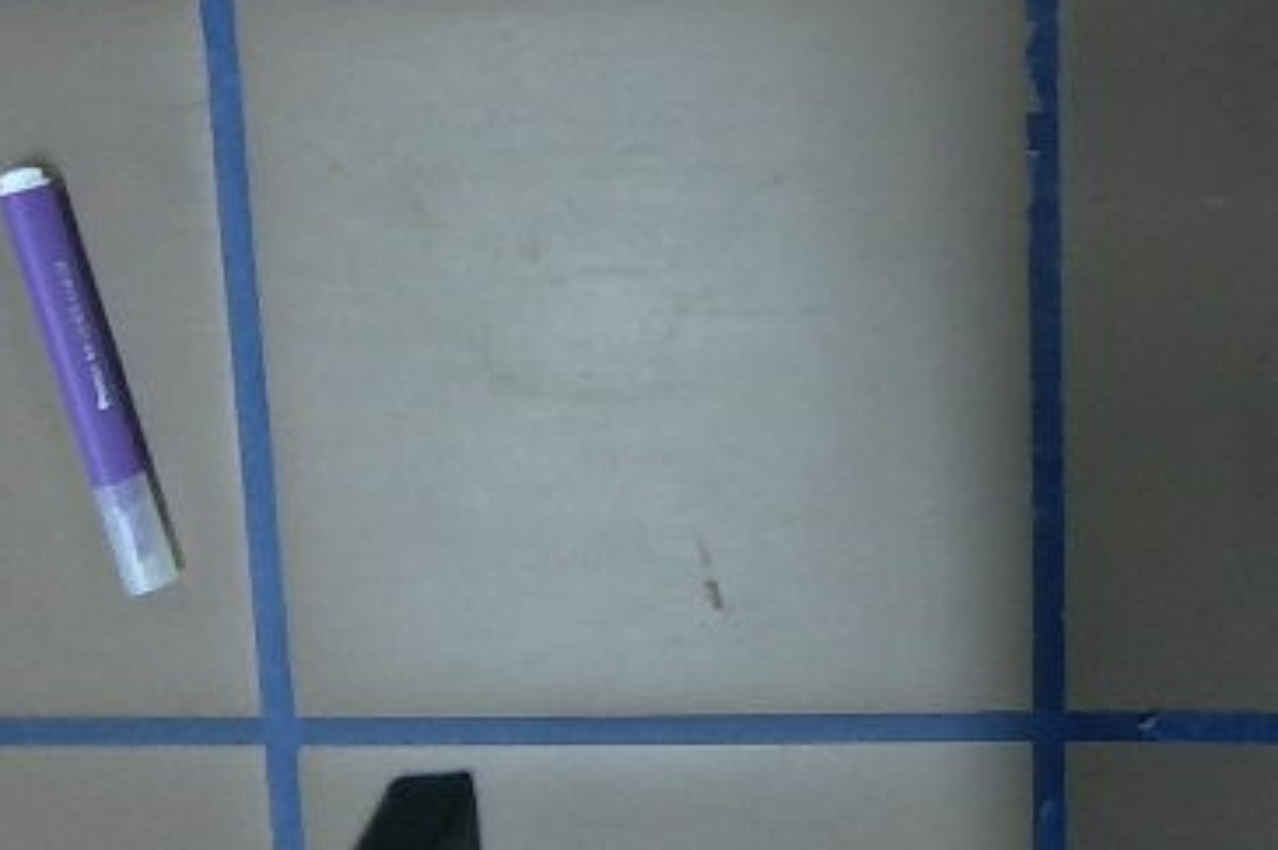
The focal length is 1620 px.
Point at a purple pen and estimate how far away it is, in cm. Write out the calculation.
Pixel: (40, 222)
Opposite edges: (21, 165), (157, 584)
Size in the image = sqrt((157 - 21)^2 + (584 - 165)^2) = 441 px
True size ≈ 13.5 cm
Depth = focal length * true size / size in the image = 1620 * 13.5 / 441 = 49.6 cm
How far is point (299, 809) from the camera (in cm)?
51.8
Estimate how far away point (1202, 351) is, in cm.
48.6
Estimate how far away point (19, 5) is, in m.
0.477
